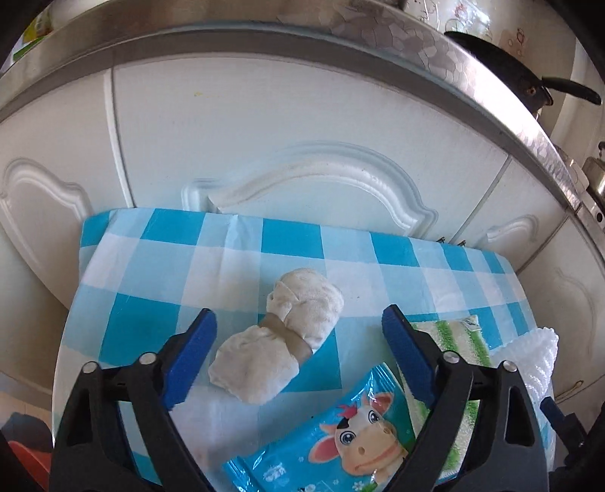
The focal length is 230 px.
Does the point at <407, 229> appear closer to the camera than the point at <127, 285> in this picture? No.
what depth is the point at <295, 81> at In this image, the depth of the point at <295, 81> is roughly 13.3cm.
Any idea how far the point at <295, 81> is from the point at <133, 317>? Taking depth into account, the point at <295, 81> and the point at <133, 317> are 20.3cm apart.
Estimate how far from the lens the point at <133, 317> is. The distance from the camera to the point at <133, 317> is 12.9cm.
